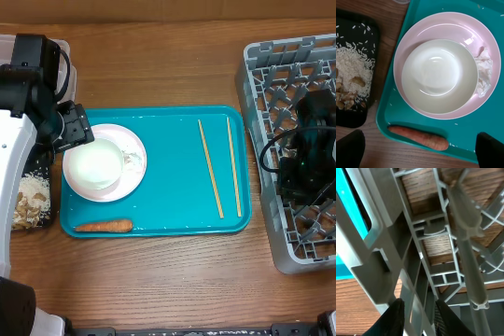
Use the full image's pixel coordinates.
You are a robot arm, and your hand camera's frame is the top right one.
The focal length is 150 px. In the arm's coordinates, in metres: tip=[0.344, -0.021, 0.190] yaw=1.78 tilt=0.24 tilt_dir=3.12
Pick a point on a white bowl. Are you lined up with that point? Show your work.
White bowl: at (439, 76)
Where the gripper would land: (414, 80)
Offset right in the picture ≈ 0.046 m
Offset up in the picture ≈ 0.006 m
Picture right, in the arm's axes = (cos(yaw), sin(yaw)) = (cos(1.78), sin(1.78)) = (-0.208, 0.978)
Picture up, in the arm's axes = (-sin(yaw), cos(yaw)) = (-0.978, -0.208)
Move = offset right × picture right + offset up × picture up = 0.046 × (-0.208, 0.978) + 0.006 × (-0.978, -0.208) = (-0.015, 0.044) m
New position = tip + move = (0.344, -0.021) + (-0.015, 0.044) = (0.329, 0.023) m
Length of the move = √((-0.015)² + 0.044²) = 0.046 m
Lined up (within 0.02 m)? 0.046 ≥ 0.02, so no
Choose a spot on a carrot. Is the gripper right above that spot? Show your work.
Carrot: at (418, 136)
Where the gripper would land: (414, 80)
Offset right in the picture ≈ 0.007 m
Offset up in the picture ≈ -0.112 m
Picture right, in the arm's axes = (cos(yaw), sin(yaw)) = (cos(1.78), sin(1.78)) = (-0.208, 0.978)
Picture up, in the arm's axes = (-sin(yaw), cos(yaw)) = (-0.978, -0.208)
Move = offset right × picture right + offset up × picture up = 0.007 × (-0.208, 0.978) + (-0.112) × (-0.978, -0.208) = (0.108, 0.030) m
New position = tip + move = (0.344, -0.021) + (0.108, 0.030) = (0.452, 0.009) m
Length of the move = √(0.108² + 0.030²) = 0.112 m
Lined up (within 0.02 m)? 0.112 ≥ 0.02, so no
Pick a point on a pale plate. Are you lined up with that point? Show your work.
Pale plate: at (410, 38)
Where the gripper would land: (414, 80)
Offset right in the picture ≈ -0.007 m
Offset up in the picture ≈ 0.072 m
Picture right, in the arm's axes = (cos(yaw), sin(yaw)) = (cos(1.78), sin(1.78)) = (-0.208, 0.978)
Picture up, in the arm's axes = (-sin(yaw), cos(yaw)) = (-0.978, -0.208)
Move = offset right × picture right + offset up × picture up = -0.007 × (-0.208, 0.978) + 0.072 × (-0.978, -0.208) = (-0.069, -0.022) m
New position = tip + move = (0.344, -0.021) + (-0.069, -0.022) = (0.275, -0.043) m
Length of the move = √((-0.069)² + (-0.022)²) = 0.072 m
Lined up (within 0.02 m)? 0.072 ≥ 0.02, so no
